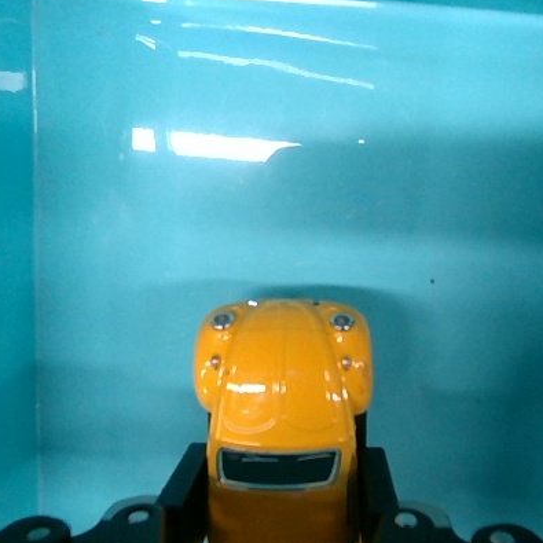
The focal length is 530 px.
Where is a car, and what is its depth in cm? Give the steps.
Position in the image: (282, 375)
Edges: (208, 458), (356, 458)
Size in pixels = 356 − 208 = 148 px
Actual size ≈ 3.6 cm
Depth = focal length × actual size ÷ size in pixels = 530 × 3.6 ÷ 148 = 12.9 cm
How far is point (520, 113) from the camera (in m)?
0.16
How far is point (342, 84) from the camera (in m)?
0.17
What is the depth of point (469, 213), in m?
0.17
